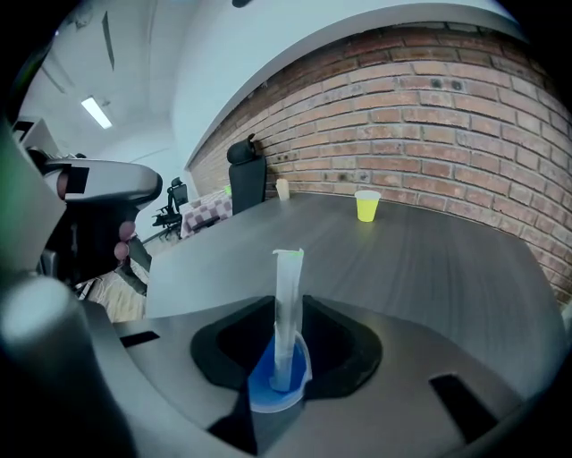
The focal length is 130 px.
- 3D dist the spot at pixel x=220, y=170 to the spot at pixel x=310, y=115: 132.4 cm.
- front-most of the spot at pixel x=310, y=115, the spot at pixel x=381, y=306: The spot at pixel x=381, y=306.
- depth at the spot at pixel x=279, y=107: 56.6 cm.
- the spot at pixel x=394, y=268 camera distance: 20.8 cm.
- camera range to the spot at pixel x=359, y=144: 42.5 cm.
